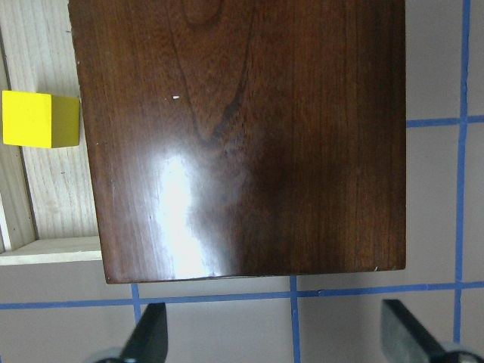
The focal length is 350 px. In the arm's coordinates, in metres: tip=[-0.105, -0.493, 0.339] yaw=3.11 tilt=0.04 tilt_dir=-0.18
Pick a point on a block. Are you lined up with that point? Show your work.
Block: at (39, 120)
Going straight down, the gripper lands at: (266, 233)
Offset right in the image ≈ -0.209 m
Offset up in the image ≈ 0.102 m
Image right, in the arm's axes = (cos(yaw), sin(yaw)) = (cos(3.11), sin(3.11)) = (-1.000, 0.032)
Image up, in the arm's axes = (-sin(yaw), cos(yaw)) = (-0.032, -1.000)
Move = offset right × image right + offset up × image up = -0.209 × (-1.000, 0.032) + 0.102 × (-0.032, -1.000) = (0.206, -0.109) m
Target = tip + move = (-0.105, -0.493) + (0.206, -0.109) = (0.101, -0.602) m
Length of the move = √(0.206² + (-0.109)²) = 0.233 m
Lined up (within 0.02 m)? 0.233 ≥ 0.02, so no
